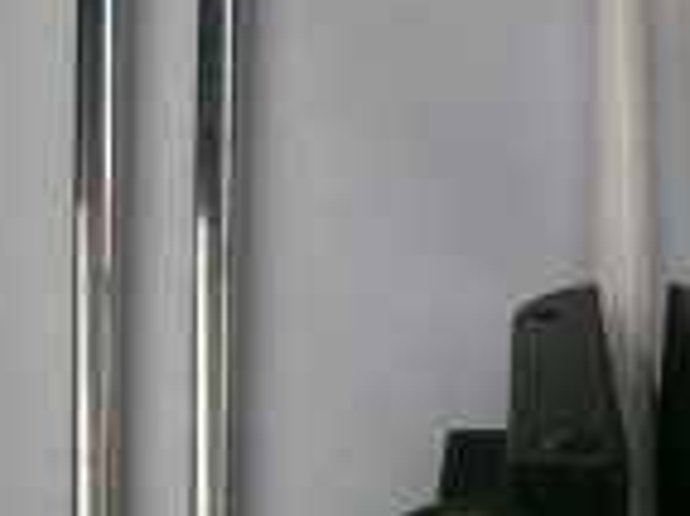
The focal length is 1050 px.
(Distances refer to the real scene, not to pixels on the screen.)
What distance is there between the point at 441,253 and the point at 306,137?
2.1cm

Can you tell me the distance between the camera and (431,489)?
106 mm

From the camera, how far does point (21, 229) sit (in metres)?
0.123

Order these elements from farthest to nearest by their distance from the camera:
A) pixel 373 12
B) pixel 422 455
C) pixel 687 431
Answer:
pixel 373 12 > pixel 422 455 > pixel 687 431

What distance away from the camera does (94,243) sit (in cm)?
12.1

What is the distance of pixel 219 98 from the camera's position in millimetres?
126

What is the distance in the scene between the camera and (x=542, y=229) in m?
0.115

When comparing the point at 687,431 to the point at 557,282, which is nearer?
the point at 687,431

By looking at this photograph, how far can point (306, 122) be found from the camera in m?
0.124

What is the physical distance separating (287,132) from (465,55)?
0.023 metres

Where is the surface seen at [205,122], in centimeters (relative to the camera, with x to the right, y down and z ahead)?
(-1.5, -1.5, 12.5)

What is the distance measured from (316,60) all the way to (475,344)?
0.040 m

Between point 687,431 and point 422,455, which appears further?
point 422,455

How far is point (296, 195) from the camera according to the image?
0.121 meters

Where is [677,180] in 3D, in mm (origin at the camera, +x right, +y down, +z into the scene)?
(38, -9, 115)

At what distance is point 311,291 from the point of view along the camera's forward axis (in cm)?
11.6

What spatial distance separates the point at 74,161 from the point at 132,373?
1.03 inches

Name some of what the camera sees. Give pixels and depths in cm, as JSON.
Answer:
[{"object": "white chopsticks", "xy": [624, 12], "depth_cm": 12.4}, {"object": "steel chopsticks", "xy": [98, 79], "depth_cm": 12.9}]
